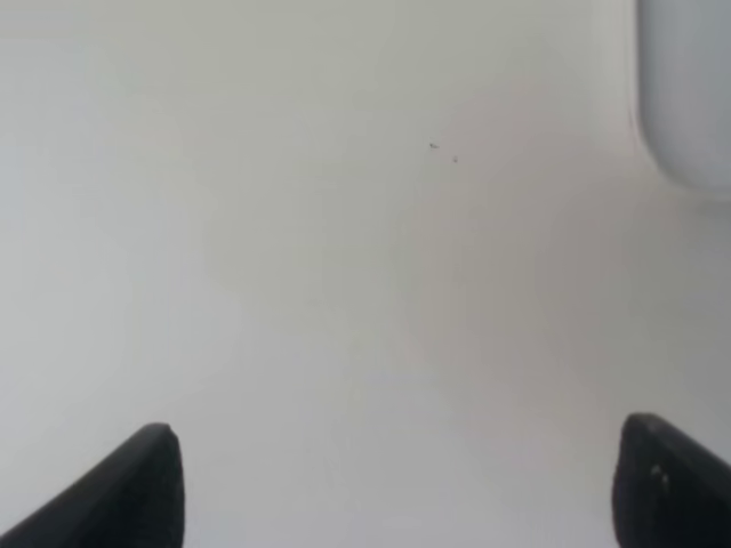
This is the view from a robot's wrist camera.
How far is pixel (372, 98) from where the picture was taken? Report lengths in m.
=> Estimated at 0.237 meters.
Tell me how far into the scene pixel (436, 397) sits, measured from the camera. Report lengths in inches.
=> About 9.9 inches from the camera.
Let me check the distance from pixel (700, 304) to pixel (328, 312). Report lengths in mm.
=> roughly 134 millimeters
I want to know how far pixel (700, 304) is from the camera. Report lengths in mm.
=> 252 millimeters.
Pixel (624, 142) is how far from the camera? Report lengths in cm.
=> Estimated at 24.4 centimeters.
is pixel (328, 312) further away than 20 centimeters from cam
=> yes
